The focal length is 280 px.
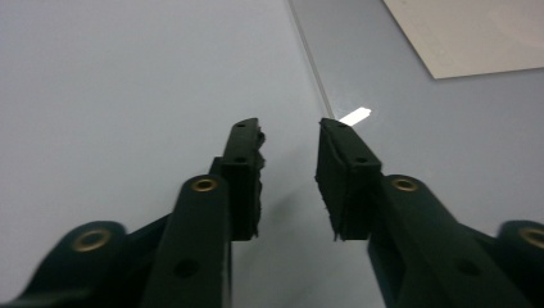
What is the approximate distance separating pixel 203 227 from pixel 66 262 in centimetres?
2.5

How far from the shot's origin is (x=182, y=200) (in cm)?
6.7

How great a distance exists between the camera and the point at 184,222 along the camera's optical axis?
0.198 ft

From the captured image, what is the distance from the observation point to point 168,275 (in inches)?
1.90

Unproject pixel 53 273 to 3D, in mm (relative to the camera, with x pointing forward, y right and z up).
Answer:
(49, -38, -21)

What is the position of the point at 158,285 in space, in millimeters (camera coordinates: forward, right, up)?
(47, -19, -22)

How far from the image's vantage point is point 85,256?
0.052m

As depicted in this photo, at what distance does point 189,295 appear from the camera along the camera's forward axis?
1.79 inches

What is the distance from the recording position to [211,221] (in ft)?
0.200

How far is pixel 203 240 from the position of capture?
0.056 metres

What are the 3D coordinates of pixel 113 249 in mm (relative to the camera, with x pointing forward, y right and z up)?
(53, -31, -18)

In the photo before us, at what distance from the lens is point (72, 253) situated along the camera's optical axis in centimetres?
5.2

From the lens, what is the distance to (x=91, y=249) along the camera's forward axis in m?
0.053
